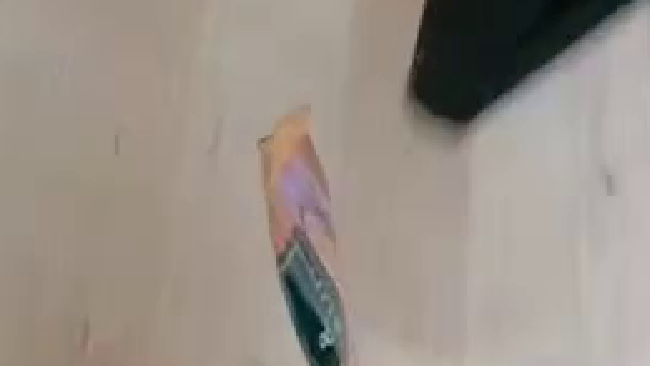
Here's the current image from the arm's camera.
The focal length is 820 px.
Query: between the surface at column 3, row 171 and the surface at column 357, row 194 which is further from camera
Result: surface at column 357, row 194
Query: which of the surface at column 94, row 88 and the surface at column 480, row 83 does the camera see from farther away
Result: surface at column 94, row 88
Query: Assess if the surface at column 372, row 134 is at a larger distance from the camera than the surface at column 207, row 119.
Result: Yes
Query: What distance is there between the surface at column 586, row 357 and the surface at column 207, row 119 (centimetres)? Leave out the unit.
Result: 13.7
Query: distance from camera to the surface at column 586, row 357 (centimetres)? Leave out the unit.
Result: 25.1
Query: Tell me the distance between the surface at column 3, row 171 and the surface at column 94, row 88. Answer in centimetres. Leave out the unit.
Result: 3.1
